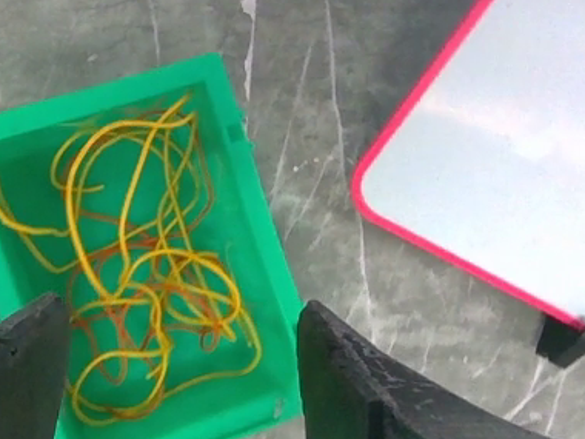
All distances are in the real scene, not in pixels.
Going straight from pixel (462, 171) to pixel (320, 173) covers 7.5 centimeters.
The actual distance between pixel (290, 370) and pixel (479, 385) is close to 15.3 centimeters.
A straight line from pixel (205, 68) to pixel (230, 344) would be 15.0 centimeters long.
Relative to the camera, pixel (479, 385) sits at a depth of 41.5 centimeters.
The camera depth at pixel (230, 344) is 35.2 centimeters.
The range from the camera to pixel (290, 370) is 31.6 centimeters.
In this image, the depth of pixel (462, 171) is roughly 35.6 centimeters.
